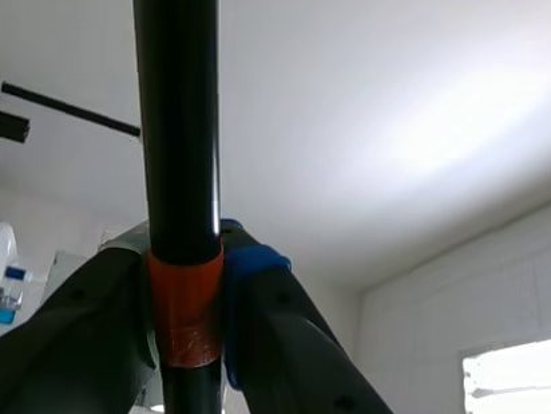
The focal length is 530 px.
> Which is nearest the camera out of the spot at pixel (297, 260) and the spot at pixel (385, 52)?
The spot at pixel (385, 52).
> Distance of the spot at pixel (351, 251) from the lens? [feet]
8.2 feet.
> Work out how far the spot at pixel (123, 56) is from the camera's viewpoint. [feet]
4.9 feet.
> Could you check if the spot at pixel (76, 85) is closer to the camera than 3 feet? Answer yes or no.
No.
